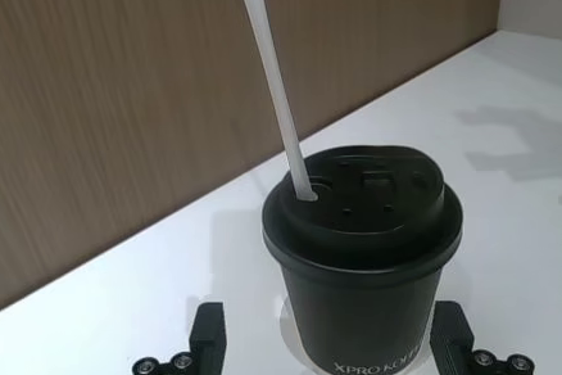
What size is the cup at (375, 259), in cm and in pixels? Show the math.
Physical size: about 12.2 cm
Edges: (336, 148), (412, 362)
Size in pixels = sqrt((412 - 336)^2 + (362 - 148)^2) = 227 px
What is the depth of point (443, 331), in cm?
16.8
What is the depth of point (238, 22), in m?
0.386
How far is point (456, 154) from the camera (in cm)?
46.7
